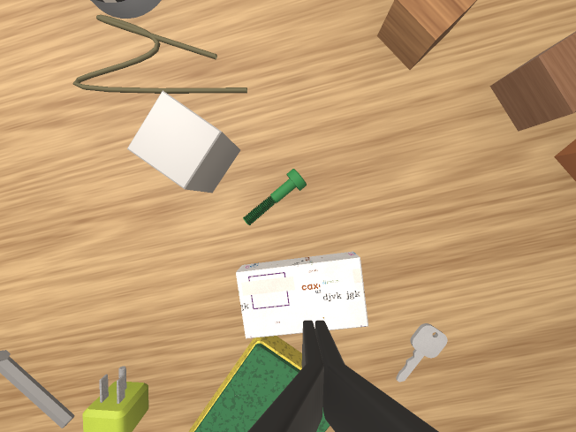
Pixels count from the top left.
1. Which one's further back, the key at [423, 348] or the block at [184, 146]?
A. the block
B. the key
B.
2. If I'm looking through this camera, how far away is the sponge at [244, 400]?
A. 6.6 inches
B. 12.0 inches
A.
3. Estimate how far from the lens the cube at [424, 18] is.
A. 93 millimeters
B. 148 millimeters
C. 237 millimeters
B.
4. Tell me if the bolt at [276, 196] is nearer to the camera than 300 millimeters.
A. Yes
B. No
A.
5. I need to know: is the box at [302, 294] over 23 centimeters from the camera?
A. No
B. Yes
A.
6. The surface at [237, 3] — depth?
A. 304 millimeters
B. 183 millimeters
B.
